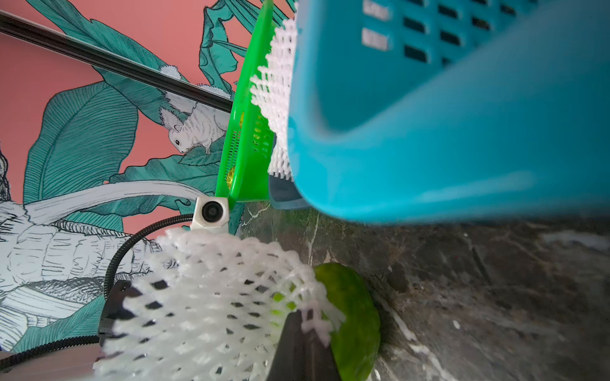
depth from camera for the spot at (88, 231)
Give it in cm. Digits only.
56.1
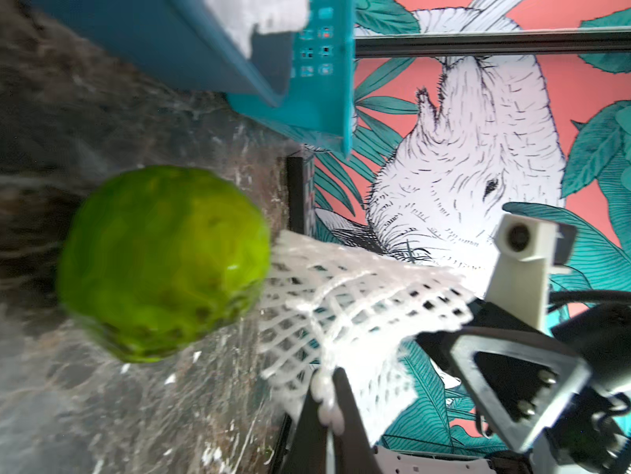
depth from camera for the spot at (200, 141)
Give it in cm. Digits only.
19.1
